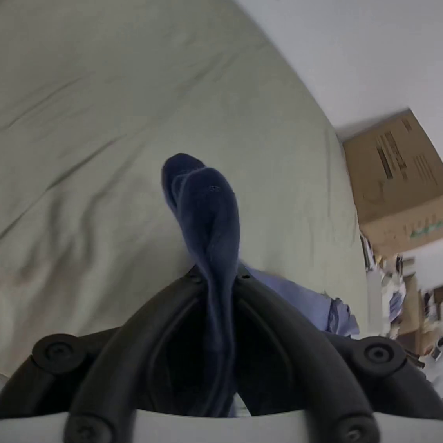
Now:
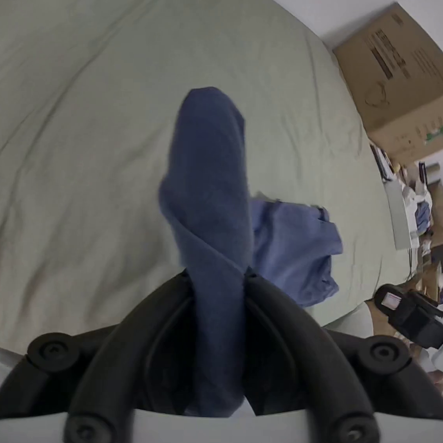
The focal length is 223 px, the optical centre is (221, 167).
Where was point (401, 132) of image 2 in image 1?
[390, 228]
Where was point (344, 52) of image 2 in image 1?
[352, 147]
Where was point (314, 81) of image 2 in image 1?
[328, 172]
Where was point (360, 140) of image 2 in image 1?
[354, 231]
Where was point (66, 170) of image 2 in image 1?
[142, 217]
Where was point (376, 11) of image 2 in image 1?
[389, 114]
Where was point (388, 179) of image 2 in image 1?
[370, 269]
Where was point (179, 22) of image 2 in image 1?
[242, 94]
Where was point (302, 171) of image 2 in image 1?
[313, 255]
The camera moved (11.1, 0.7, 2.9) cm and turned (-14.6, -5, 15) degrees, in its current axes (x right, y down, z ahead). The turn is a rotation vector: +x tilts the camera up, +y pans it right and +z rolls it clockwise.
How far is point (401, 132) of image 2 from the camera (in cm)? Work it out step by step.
Match in image 1: (390, 228)
Lens distortion: too large to triangulate
Depth ≈ 74.6 cm
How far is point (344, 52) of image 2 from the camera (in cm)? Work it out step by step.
Match in image 1: (352, 147)
Lens distortion: too large to triangulate
Depth ≈ 98.7 cm
